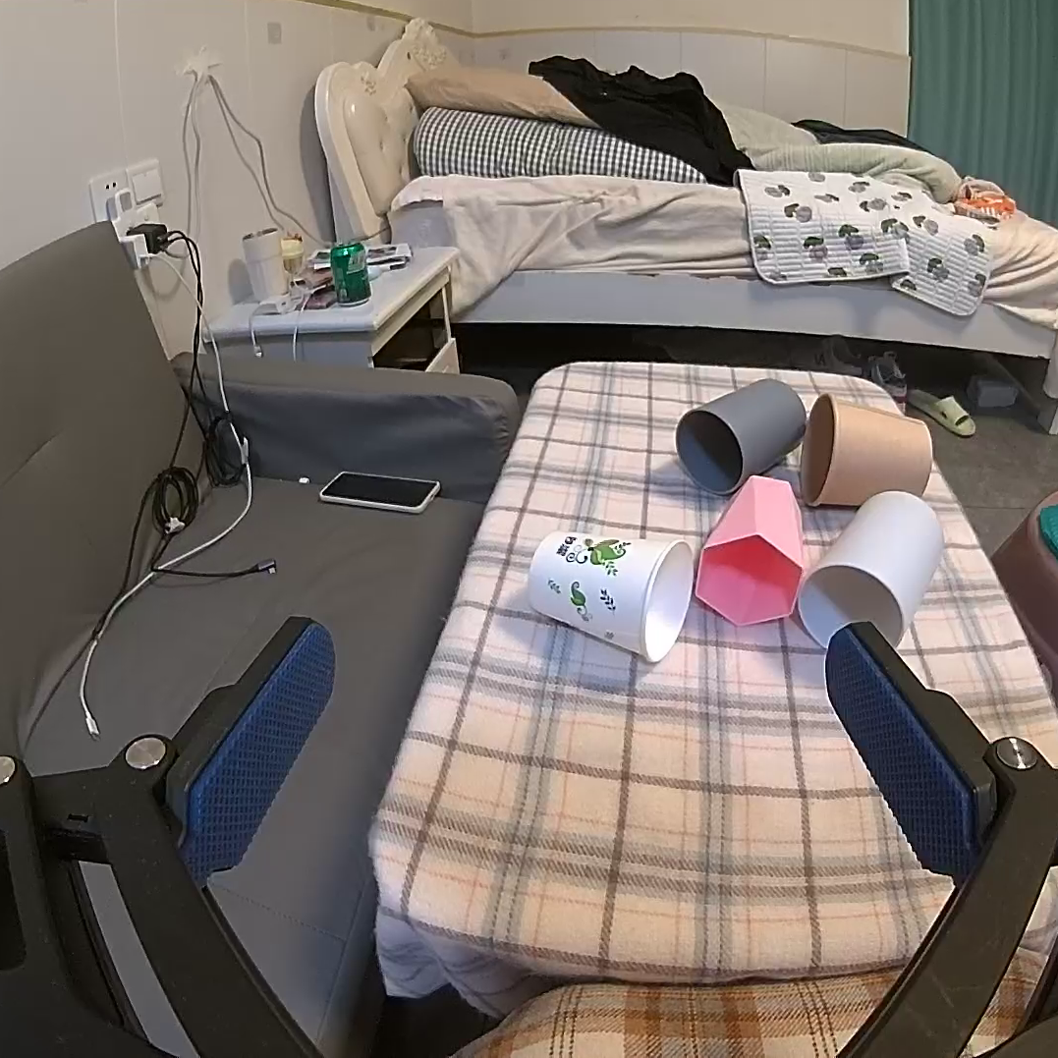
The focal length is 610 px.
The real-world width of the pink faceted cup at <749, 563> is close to 6.1 cm.
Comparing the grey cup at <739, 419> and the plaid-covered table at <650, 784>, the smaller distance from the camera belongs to the plaid-covered table.
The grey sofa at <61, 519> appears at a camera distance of 53.8 cm.
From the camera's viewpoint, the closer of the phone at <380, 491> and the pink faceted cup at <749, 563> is the pink faceted cup.
